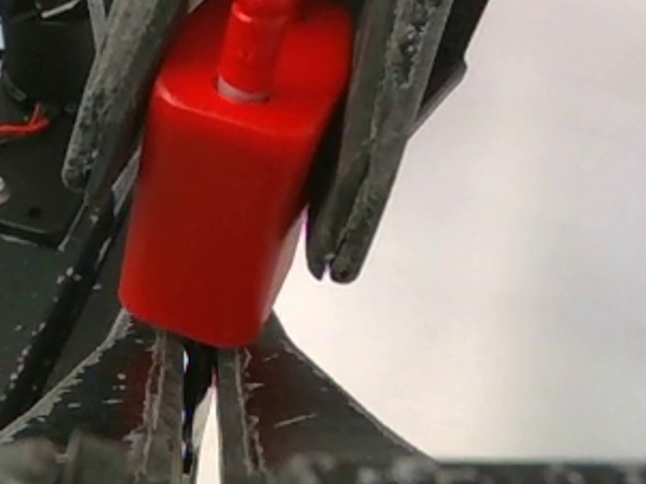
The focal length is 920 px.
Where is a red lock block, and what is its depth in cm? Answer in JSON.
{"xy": [227, 150], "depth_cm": 8.9}
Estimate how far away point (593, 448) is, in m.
0.354
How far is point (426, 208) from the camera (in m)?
0.434
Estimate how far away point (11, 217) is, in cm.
41.0
